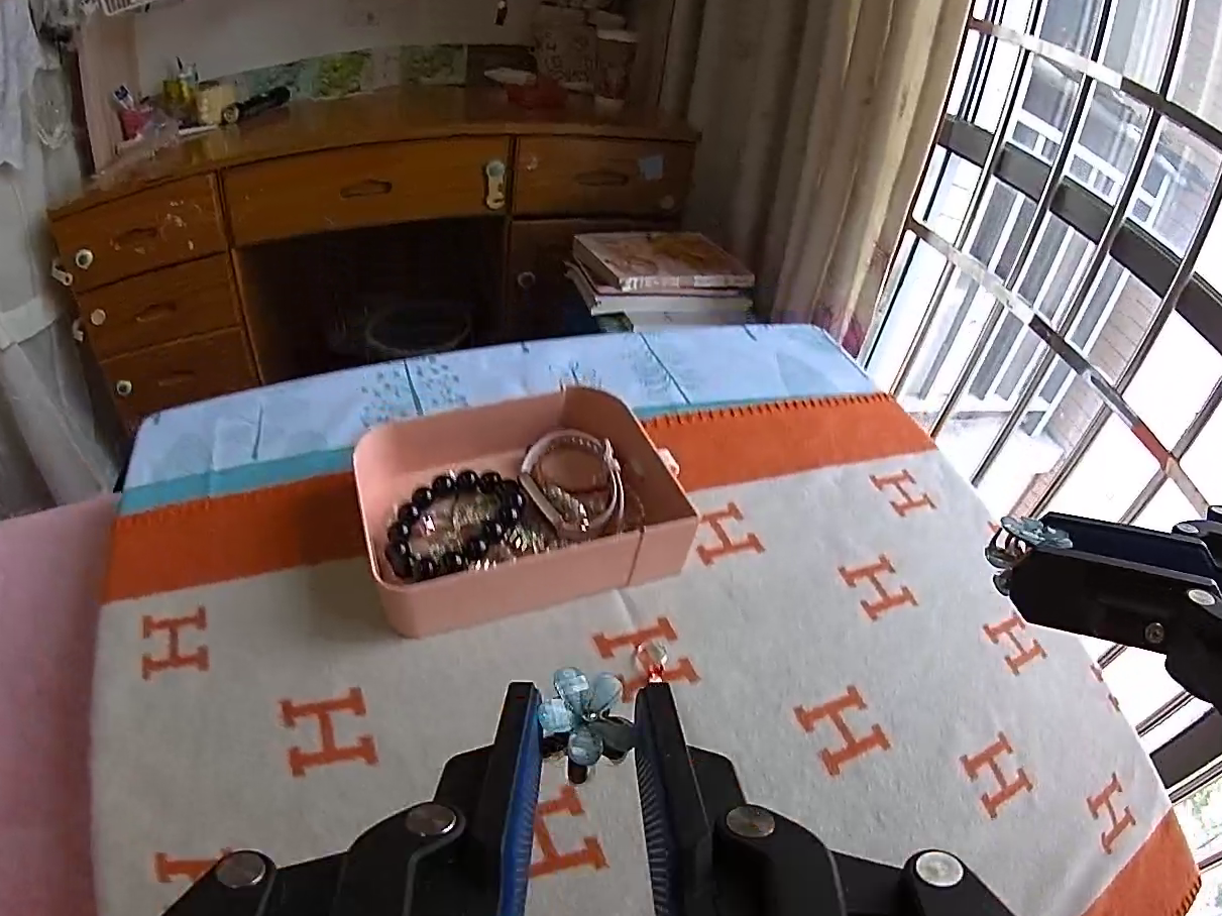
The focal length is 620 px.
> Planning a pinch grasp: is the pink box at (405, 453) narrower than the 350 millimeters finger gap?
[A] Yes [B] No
[A] Yes
